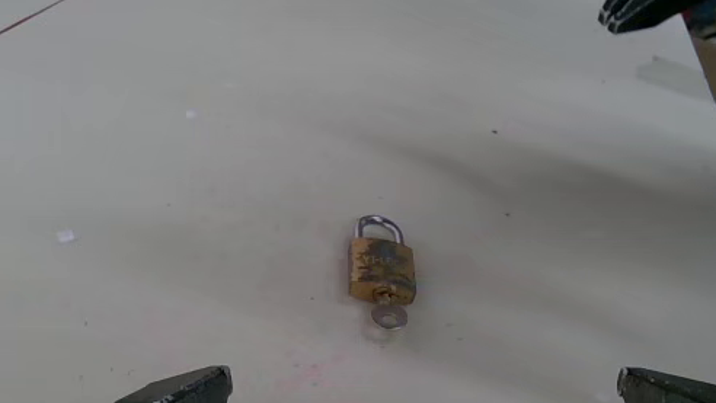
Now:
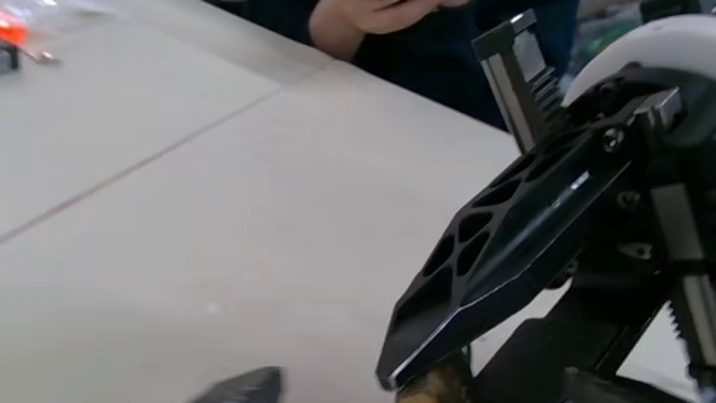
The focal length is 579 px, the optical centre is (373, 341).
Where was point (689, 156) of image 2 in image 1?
out of view
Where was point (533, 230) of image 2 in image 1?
out of view
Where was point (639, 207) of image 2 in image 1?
out of view
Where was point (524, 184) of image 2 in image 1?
moved
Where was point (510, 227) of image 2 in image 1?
out of view
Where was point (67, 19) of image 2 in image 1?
out of view
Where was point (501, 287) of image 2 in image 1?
moved
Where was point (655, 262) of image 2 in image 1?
out of view
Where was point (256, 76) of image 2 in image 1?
out of view
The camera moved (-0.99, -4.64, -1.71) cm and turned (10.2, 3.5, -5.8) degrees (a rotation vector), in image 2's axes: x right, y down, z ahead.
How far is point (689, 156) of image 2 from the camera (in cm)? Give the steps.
In image 1: out of view, so can't triangulate
Depth by eye ~ 10.9 cm
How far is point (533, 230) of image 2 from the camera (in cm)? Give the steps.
In image 1: out of view, so can't triangulate
Depth by eye ~ 11.0 cm
